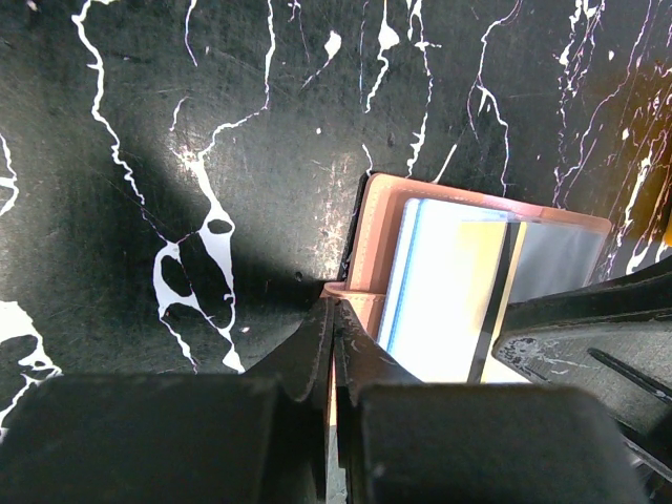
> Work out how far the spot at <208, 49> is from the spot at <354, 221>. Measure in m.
0.071 m
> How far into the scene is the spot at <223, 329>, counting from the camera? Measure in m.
0.136 m
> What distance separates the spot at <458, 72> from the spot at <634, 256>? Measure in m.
0.211 m
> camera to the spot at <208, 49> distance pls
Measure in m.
0.108 m
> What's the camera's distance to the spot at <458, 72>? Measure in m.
0.153 m
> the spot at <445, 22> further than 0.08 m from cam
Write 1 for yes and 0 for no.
1
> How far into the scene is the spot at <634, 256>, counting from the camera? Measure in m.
0.276 m
